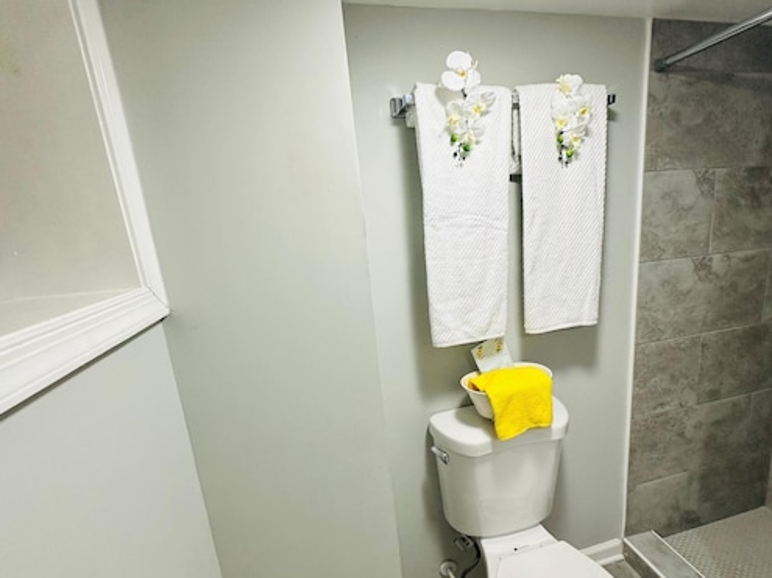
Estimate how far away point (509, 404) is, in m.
1.072
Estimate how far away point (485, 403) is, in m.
1.107
